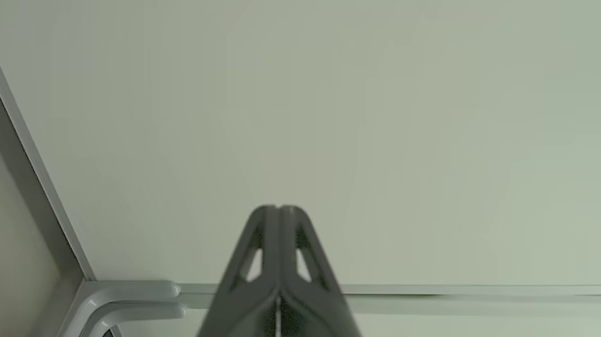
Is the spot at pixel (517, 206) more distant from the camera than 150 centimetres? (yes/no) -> no
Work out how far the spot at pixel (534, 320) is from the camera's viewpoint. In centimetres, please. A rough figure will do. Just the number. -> 86
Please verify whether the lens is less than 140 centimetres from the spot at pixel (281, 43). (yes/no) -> yes
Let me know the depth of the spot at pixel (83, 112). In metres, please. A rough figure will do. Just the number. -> 0.65
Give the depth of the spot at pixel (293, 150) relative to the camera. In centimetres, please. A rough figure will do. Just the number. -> 68
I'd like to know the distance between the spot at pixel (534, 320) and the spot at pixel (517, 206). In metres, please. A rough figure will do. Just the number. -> 0.27
